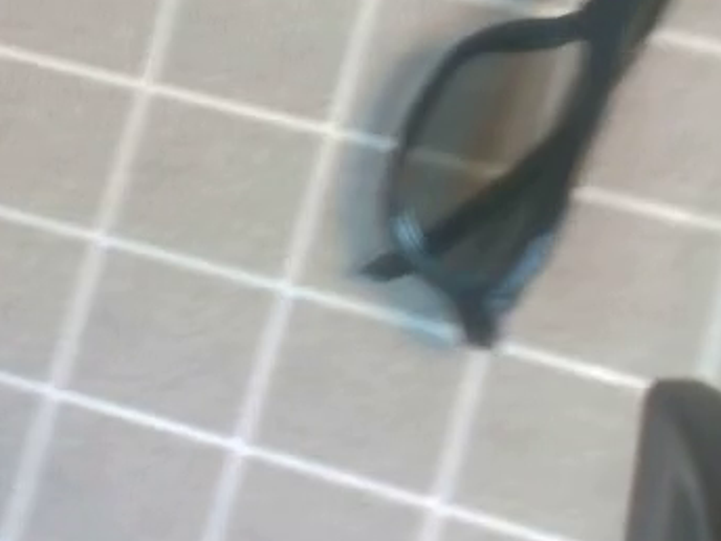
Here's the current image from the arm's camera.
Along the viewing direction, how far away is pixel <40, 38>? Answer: 12.4 inches
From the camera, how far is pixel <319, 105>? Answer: 12.2 inches
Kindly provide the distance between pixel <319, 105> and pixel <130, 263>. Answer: 2.4 inches
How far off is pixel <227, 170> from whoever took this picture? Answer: 12.2 inches
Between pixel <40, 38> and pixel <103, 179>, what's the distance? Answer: 1.6 inches
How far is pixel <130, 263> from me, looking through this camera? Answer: 12.1 inches
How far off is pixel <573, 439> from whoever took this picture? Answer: 11.7 inches
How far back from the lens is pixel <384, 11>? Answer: 12.2 inches
